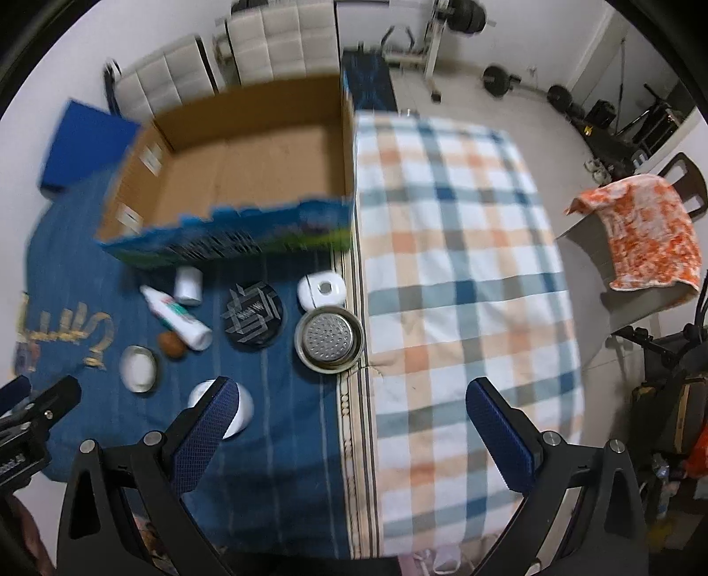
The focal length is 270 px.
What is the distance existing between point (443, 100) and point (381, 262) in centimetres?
186.7

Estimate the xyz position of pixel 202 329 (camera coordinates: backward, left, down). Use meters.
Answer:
(-0.290, 0.180, 0.036)

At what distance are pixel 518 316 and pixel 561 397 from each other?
0.469 ft

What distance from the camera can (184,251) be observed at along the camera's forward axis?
0.28 metres

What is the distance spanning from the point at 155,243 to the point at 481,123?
1.95m

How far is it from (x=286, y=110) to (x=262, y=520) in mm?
598

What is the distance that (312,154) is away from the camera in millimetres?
375

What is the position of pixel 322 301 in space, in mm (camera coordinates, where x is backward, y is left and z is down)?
(-303, 33, 2)

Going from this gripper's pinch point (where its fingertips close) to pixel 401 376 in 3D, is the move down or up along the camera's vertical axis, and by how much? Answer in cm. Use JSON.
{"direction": "down", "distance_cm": 5.0}

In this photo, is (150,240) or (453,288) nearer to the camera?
(150,240)

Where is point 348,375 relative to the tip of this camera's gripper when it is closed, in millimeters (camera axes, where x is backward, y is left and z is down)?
(-165, 5, 46)

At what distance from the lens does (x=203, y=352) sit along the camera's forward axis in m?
0.30

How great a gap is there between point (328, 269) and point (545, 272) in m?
0.31

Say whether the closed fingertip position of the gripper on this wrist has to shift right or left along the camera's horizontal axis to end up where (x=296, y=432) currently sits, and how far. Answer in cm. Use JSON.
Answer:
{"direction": "left", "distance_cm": 6.3}

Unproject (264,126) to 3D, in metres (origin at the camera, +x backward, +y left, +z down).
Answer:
(-0.387, 0.152, -0.300)

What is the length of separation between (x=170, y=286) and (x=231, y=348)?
0.13 m

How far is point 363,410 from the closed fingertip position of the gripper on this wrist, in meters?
0.18

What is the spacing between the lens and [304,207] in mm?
237

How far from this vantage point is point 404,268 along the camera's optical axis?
32.6cm

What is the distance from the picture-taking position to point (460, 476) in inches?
10.36

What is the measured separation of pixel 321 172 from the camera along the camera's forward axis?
0.36 metres

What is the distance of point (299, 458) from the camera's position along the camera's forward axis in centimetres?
26.3

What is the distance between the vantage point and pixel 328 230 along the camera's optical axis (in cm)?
28.2

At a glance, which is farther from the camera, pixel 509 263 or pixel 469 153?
pixel 469 153
